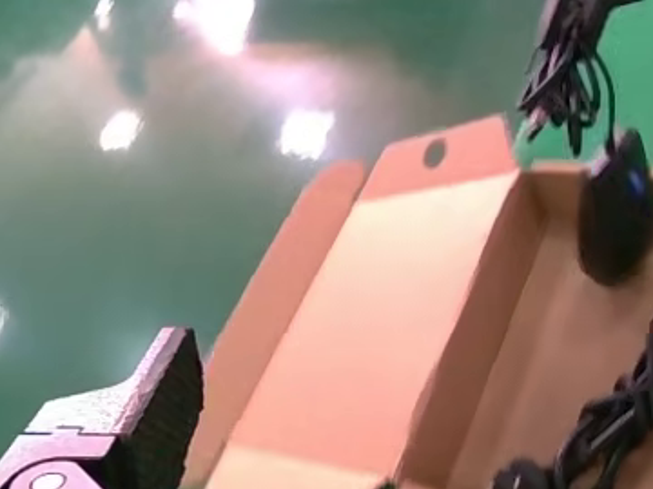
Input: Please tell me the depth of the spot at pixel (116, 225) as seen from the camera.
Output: Depth: 815 millimeters.
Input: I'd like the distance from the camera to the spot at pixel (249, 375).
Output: 584 millimeters or so.
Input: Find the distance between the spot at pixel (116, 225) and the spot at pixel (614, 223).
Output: Straight line: 520 millimeters.
